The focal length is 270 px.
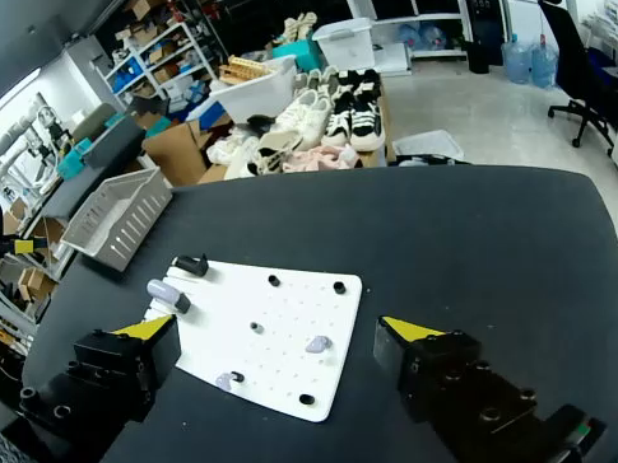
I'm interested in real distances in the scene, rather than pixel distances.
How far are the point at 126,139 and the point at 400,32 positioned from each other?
2788 mm

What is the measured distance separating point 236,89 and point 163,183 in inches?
31.24

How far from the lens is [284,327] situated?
276mm

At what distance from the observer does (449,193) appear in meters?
0.324

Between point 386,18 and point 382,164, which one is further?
point 386,18

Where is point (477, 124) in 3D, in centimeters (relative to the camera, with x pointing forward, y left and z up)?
(151.6, -120.8, 73.0)

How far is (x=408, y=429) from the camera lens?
179mm

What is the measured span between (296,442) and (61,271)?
10.986 feet

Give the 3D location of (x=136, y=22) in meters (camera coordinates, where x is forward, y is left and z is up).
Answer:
(2.403, 2.405, 3.082)

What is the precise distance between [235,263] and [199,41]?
3.613m

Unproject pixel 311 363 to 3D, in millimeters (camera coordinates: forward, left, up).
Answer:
(242, -5, -130)

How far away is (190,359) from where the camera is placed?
0.279 meters

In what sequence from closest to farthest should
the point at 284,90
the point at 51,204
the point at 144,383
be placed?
the point at 144,383, the point at 284,90, the point at 51,204

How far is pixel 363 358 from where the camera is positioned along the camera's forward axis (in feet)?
0.778

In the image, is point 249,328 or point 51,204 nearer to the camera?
point 249,328

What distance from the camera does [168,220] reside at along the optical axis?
1.643 feet

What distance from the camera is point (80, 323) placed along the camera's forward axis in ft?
1.273

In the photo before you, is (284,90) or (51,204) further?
(51,204)

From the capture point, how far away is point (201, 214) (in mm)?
472

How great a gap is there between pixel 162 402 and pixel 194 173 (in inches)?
61.45

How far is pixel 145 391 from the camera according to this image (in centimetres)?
6.3

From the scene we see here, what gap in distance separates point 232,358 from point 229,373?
21 millimetres

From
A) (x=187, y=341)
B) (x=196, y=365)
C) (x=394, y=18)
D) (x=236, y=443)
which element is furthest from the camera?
(x=394, y=18)
